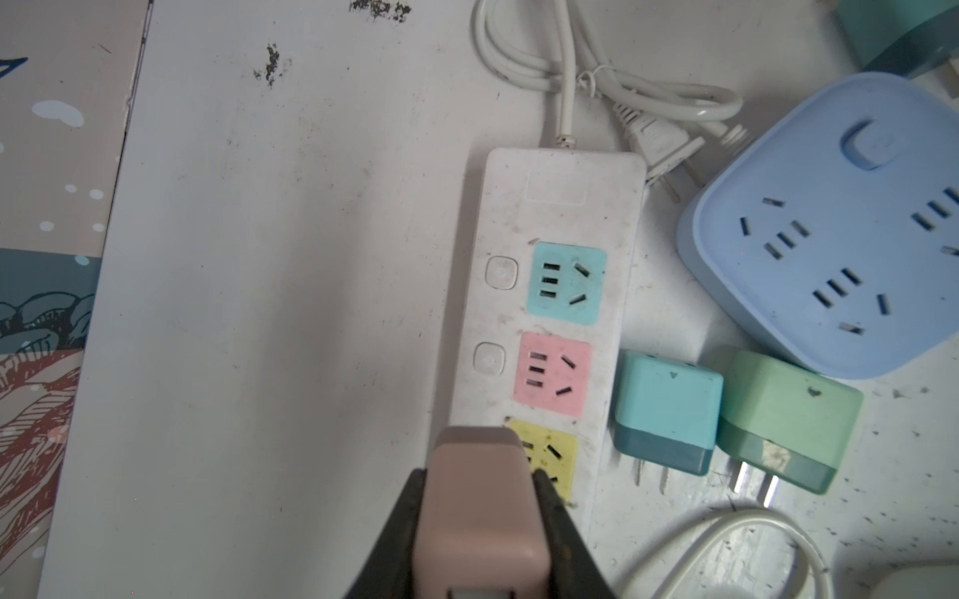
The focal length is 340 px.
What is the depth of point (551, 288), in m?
0.17
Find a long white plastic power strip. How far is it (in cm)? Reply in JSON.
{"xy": [557, 196], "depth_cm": 16.5}
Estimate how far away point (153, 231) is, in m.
0.28
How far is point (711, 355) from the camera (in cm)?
17.3
